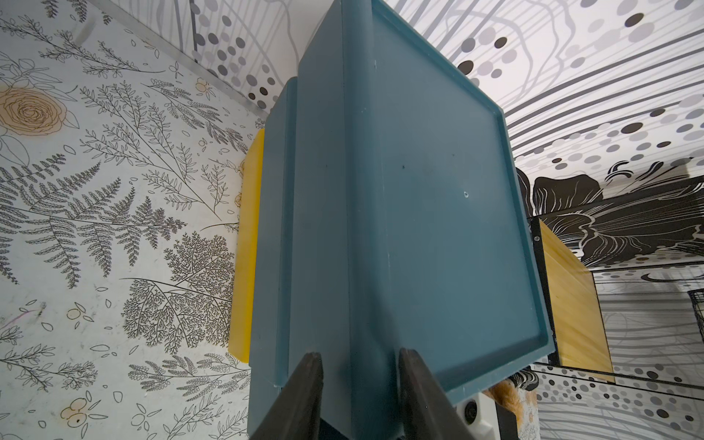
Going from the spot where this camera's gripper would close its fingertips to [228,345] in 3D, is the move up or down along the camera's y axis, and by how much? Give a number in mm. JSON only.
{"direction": "down", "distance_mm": 64}

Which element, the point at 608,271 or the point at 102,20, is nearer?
the point at 102,20

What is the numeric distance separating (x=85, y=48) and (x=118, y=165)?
0.108m

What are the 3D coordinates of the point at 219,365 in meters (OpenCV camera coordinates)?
(-0.136, 0.134, 0.244)

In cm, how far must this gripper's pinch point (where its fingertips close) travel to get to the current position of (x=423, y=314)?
4.1

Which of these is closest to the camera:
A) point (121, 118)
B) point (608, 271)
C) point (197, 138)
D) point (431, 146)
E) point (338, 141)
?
point (338, 141)

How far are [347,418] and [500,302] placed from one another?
0.443 ft

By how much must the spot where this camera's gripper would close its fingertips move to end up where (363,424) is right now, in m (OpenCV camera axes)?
(0.002, 0.011, -0.016)

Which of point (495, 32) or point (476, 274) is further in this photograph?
point (495, 32)

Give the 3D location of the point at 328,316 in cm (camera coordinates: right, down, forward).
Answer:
(-1.2, 3.8, 10.5)

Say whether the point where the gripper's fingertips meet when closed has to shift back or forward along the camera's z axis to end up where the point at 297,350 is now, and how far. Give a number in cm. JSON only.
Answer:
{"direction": "forward", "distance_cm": 2.8}

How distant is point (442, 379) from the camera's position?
118 millimetres

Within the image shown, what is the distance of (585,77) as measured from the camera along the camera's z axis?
0.880 feet

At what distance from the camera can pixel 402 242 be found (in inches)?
4.77

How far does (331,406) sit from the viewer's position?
9.0 cm

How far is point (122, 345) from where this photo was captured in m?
0.206

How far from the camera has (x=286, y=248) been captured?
0.527 feet

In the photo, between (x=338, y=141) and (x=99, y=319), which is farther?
(x=99, y=319)

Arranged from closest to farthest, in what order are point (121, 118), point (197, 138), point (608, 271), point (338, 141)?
point (338, 141), point (121, 118), point (197, 138), point (608, 271)

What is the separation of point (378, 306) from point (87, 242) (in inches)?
10.21

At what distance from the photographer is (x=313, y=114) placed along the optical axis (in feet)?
0.515

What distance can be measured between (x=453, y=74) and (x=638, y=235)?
1.749ft

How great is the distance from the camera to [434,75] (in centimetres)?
17.9

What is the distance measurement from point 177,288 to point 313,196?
192 millimetres

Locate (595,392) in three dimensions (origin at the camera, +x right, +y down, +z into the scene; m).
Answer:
(0.606, 0.406, 0.619)

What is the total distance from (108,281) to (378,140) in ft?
0.828

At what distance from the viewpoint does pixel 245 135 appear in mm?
313
